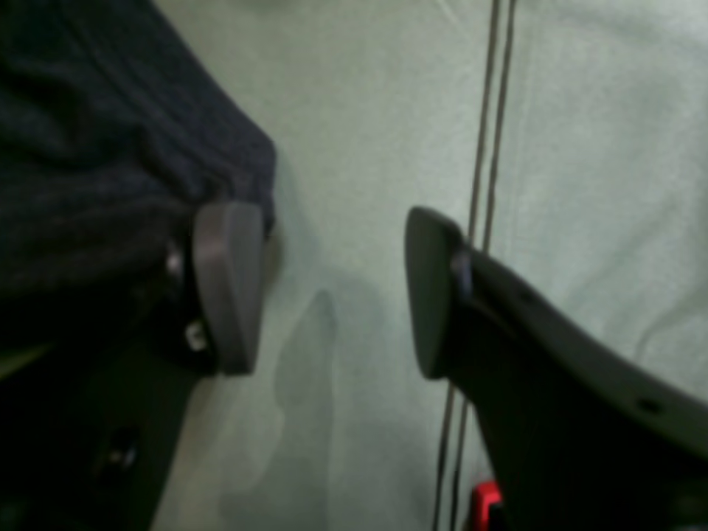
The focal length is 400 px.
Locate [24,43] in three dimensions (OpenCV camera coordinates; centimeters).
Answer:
(-9.4, -6.3, 10.9)

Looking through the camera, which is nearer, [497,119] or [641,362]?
[497,119]

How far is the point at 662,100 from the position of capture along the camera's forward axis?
0.196 metres

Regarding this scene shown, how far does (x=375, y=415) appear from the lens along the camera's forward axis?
0.174m

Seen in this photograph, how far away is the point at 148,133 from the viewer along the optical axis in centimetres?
12.0

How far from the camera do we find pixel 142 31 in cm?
12.1

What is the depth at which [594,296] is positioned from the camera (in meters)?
0.199

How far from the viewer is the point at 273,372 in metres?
0.159

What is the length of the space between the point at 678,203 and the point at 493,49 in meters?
0.124

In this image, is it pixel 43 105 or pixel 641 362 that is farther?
pixel 641 362

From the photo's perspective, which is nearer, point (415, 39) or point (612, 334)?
point (415, 39)

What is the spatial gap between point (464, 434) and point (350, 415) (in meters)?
0.056

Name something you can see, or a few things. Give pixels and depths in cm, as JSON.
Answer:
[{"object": "table", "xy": [375, 111], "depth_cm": 15.8}]

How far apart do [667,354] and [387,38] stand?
0.208 m

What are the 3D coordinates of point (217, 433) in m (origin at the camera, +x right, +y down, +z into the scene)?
(-0.053, 0.066, 0.155)

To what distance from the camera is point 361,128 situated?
0.515ft

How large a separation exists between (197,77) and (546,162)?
147mm

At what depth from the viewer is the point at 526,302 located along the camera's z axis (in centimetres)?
7.6
